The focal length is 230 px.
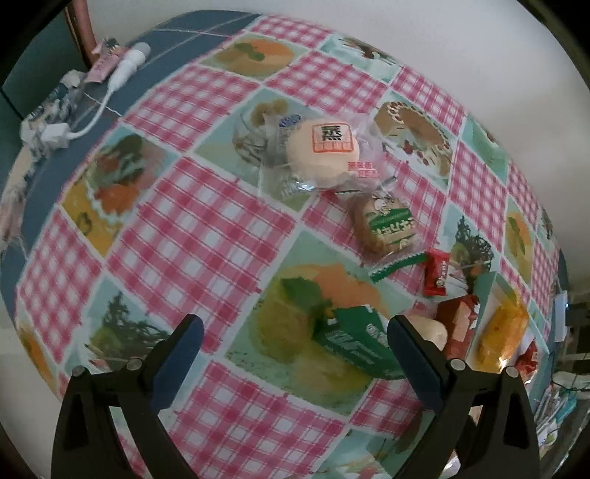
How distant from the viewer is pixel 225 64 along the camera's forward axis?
20.9 centimetres

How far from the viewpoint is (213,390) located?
13.8 centimetres

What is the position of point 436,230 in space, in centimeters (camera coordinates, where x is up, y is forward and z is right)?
(2.2, 19.2, 14.1)

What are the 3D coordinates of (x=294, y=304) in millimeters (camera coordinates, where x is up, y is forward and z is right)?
(-37, 160, 0)

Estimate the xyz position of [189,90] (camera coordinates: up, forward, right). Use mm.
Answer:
(189, 192, -121)

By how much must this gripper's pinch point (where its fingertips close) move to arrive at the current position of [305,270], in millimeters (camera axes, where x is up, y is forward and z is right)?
(22, 36, 9)

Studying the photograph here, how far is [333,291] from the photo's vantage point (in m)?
0.166

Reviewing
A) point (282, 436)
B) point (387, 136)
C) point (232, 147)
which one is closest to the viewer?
point (282, 436)

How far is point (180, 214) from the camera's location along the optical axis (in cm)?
16.2

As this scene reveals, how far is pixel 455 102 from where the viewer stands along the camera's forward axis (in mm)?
229

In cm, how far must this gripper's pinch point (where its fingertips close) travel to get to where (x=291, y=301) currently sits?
3.0

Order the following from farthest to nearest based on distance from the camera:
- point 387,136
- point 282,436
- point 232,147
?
1. point 387,136
2. point 232,147
3. point 282,436

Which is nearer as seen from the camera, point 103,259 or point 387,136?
point 103,259

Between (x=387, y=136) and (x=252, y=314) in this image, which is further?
(x=387, y=136)

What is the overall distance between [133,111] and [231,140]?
0.491ft

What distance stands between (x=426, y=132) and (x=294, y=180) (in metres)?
0.204

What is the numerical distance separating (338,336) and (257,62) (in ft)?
1.043

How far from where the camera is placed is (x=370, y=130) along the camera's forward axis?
159 millimetres

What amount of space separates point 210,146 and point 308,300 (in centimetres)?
15.7

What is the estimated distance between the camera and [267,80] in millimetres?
207

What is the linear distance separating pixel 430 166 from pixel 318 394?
0.253 meters

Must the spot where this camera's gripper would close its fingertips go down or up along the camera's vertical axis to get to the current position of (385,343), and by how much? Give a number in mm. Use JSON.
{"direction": "down", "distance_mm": 20}

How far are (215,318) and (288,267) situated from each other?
0.065m

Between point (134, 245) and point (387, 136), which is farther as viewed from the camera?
point (387, 136)

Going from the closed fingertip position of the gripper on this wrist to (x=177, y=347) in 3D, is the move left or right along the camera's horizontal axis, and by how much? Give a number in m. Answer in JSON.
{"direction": "left", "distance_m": 0.047}

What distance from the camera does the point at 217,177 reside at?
0.568 ft

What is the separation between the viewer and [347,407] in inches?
5.80
